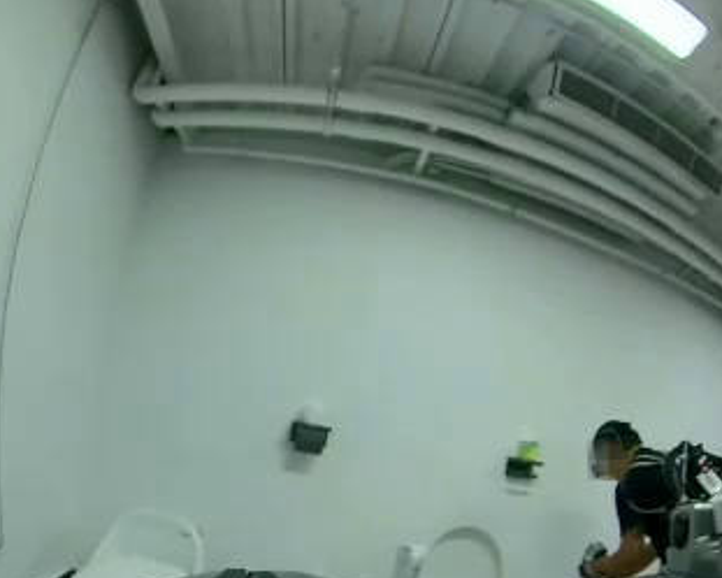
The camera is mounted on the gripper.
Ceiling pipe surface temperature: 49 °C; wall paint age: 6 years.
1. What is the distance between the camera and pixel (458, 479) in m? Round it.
1.6
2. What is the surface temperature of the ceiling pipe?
49 °C
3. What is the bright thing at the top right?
A ceiling light
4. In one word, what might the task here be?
Cleaning
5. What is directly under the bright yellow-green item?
A small dark holder mounted on the wall is under it.
